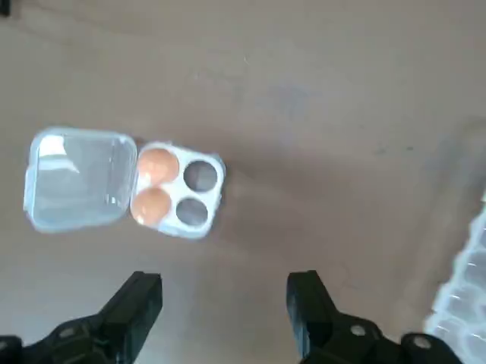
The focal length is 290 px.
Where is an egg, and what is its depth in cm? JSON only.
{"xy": [150, 205], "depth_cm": 33.1}
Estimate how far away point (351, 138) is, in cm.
35.0
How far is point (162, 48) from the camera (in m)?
0.343
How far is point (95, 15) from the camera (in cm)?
34.1
